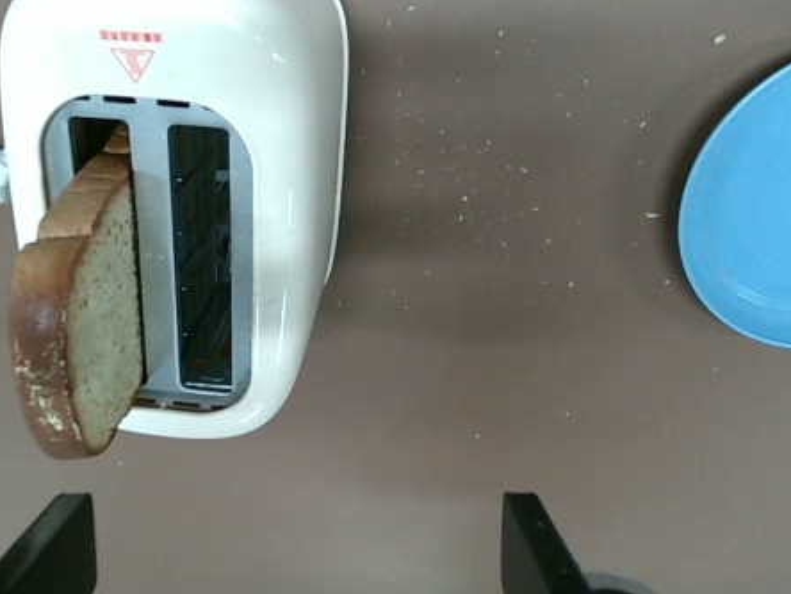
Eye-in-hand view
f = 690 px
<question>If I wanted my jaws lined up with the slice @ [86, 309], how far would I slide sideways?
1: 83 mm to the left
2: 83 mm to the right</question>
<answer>1</answer>
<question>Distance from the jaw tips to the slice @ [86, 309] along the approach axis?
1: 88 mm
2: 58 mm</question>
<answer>1</answer>
